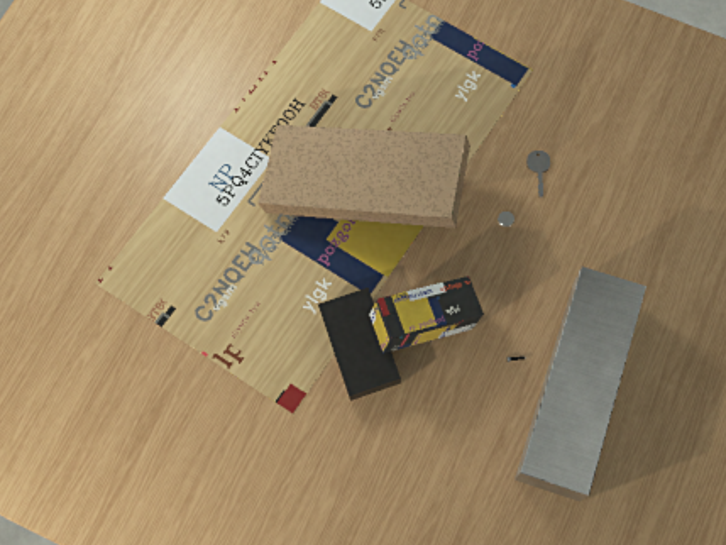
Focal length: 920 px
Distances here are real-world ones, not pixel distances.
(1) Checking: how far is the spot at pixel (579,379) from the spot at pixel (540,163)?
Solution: 28.1 cm
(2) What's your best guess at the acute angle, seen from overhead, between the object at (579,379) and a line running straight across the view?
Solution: 70 deg
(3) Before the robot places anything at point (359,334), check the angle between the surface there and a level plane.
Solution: 0 deg
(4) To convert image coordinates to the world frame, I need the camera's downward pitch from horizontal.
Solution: 70 deg
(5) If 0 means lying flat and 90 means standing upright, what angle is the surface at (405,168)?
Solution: 12 deg
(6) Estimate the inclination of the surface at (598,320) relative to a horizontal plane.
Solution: 0 deg
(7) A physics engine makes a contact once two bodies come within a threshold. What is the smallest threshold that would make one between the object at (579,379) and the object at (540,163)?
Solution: 11.1 cm
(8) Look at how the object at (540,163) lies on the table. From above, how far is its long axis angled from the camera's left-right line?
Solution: 90 deg
